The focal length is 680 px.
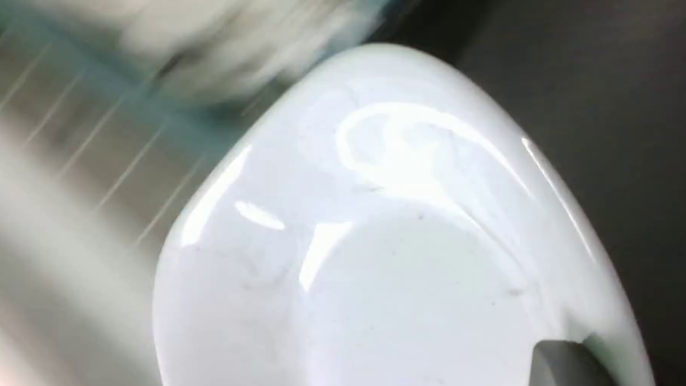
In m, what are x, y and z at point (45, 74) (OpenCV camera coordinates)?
(-0.205, -0.081, 0.477)

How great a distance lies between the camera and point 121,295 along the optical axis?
420mm

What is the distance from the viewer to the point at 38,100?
47.4cm

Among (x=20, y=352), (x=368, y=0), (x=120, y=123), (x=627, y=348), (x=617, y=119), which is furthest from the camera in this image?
(x=120, y=123)

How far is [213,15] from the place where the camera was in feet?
1.25

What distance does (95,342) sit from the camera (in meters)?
0.42

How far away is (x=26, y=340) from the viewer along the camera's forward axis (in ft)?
1.39

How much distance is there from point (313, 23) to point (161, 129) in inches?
3.61

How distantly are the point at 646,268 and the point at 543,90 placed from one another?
108 mm

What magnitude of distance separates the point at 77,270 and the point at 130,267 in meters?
0.04

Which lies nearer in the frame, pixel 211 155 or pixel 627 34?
pixel 211 155

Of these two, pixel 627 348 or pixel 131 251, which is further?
pixel 131 251

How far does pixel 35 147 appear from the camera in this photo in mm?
466

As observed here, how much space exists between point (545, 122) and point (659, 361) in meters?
0.13

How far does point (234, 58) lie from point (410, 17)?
0.347 feet

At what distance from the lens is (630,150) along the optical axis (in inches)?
14.07

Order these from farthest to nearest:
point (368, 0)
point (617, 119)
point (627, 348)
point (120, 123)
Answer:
point (120, 123), point (617, 119), point (368, 0), point (627, 348)

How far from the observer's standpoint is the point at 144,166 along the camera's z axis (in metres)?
0.44

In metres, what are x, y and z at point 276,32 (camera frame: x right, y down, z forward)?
(-0.035, -0.085, 0.364)

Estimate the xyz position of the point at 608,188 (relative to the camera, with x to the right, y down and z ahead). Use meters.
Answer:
(0.137, -0.002, 0.356)

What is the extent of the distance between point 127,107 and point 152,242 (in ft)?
0.36

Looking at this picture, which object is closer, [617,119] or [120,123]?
[617,119]

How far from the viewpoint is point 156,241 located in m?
0.43
